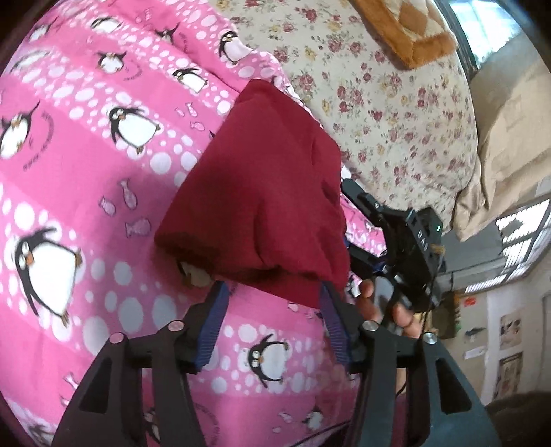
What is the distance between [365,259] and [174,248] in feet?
0.704

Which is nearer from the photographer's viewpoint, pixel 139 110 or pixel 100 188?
pixel 100 188

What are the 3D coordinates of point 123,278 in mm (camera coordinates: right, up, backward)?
(-96, -30, -107)

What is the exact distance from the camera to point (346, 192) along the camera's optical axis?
186 millimetres

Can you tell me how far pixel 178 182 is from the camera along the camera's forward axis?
161 millimetres

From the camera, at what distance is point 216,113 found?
0.774 feet

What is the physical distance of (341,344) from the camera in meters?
0.076

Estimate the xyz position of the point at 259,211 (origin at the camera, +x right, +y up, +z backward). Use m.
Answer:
(-0.011, 0.013, -0.142)

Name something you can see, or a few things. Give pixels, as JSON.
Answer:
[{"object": "dark red garment", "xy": [261, 192]}, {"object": "pink penguin blanket", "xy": [86, 213]}]

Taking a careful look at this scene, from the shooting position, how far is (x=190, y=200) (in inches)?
5.28

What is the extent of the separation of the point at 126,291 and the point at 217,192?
0.091 m

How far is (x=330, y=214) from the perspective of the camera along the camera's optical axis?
19.6 centimetres

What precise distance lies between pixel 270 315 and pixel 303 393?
0.353 feet

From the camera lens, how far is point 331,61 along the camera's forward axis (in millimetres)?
280

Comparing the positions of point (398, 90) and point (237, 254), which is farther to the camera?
point (398, 90)

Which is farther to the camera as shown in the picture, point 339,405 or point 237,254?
point 339,405

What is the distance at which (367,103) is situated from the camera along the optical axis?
0.344 metres

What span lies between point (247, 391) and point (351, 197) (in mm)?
197
